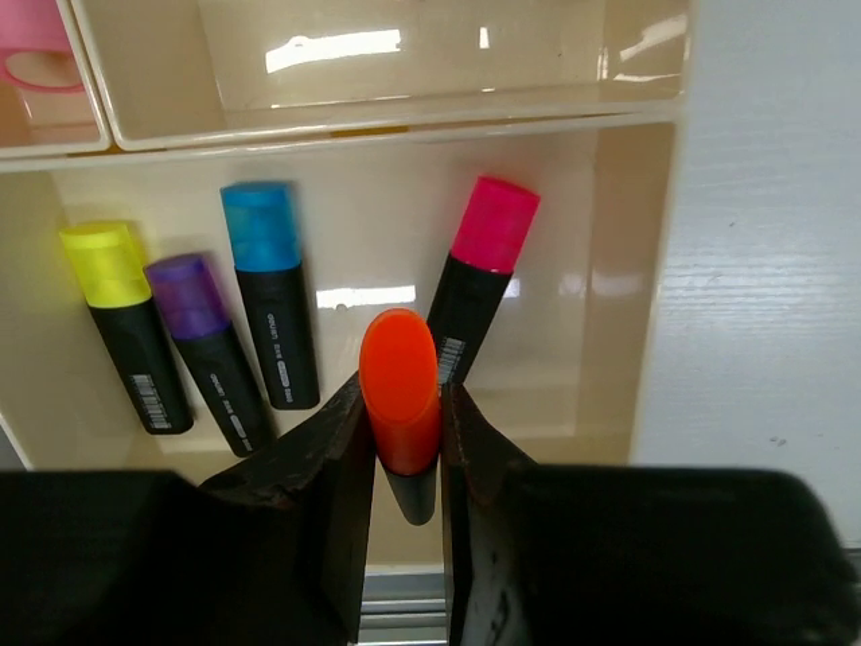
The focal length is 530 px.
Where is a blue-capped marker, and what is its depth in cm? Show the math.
Position in the image: (273, 288)
Opposite edges: (244, 301), (306, 290)
Size in pixels = sqrt((306 - 244)^2 + (301 - 290)^2) = 63 px
True size ≈ 2.6 cm
Depth = focal length * true size / size in pixels = 530 * 2.6 / 63 = 21.9 cm
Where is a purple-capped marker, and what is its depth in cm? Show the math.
Position in the image: (202, 343)
Opposite edges: (186, 364), (240, 343)
Size in pixels = sqrt((240 - 186)^2 + (364 - 343)^2) = 58 px
True size ≈ 2.5 cm
Depth = focal length * true size / size in pixels = 530 * 2.5 / 58 = 22.8 cm
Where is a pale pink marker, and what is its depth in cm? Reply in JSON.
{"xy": [34, 47], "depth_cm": 15.6}
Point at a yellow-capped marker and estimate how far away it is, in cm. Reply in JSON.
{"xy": [120, 323], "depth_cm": 22.3}
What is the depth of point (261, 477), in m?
0.077
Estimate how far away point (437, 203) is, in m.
0.214
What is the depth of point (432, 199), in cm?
21.3
